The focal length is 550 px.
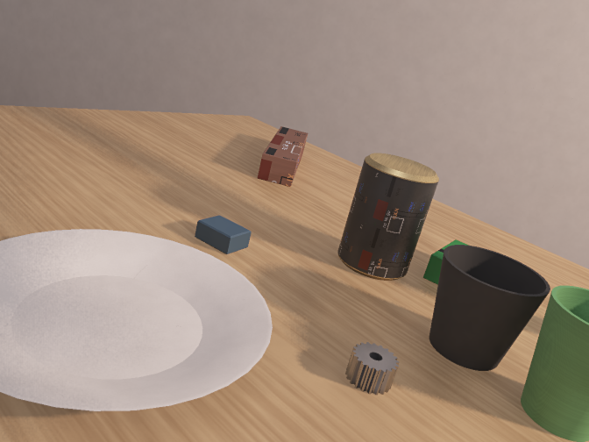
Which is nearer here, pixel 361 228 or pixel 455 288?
pixel 455 288

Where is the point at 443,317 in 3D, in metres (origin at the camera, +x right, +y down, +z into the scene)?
(0.116, 0.075, 0.430)

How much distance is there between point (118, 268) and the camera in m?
0.431

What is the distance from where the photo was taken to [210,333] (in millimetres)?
380

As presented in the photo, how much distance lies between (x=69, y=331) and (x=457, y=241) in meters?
0.422

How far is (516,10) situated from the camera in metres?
2.391

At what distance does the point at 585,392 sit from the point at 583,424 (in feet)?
0.088

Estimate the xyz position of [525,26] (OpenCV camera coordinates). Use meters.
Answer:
(1.003, -0.843, 2.395)

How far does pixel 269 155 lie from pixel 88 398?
1.626 ft

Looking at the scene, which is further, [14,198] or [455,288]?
[14,198]

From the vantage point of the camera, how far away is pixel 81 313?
1.216ft

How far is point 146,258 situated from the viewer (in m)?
0.446

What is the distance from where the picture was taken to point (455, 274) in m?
0.412

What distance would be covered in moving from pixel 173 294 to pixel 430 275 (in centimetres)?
27.4

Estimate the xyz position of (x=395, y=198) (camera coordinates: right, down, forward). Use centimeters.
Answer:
(9.3, -2.1, 50.8)

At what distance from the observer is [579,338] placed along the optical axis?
0.348 meters

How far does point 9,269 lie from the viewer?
383 mm

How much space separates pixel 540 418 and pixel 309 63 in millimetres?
2593

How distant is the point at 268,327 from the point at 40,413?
14.7 cm

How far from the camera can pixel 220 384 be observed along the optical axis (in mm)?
310
